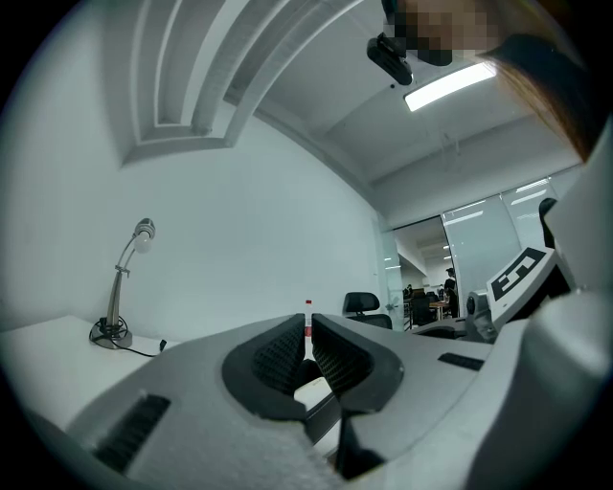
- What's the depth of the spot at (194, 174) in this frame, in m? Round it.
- 0.63 m
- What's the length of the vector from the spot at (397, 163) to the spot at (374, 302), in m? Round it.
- 2.85 m
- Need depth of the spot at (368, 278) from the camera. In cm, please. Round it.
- 162 cm
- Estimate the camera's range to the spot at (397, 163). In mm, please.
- 2488 mm
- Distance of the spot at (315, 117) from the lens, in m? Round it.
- 1.72 m
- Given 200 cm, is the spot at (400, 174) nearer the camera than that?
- No
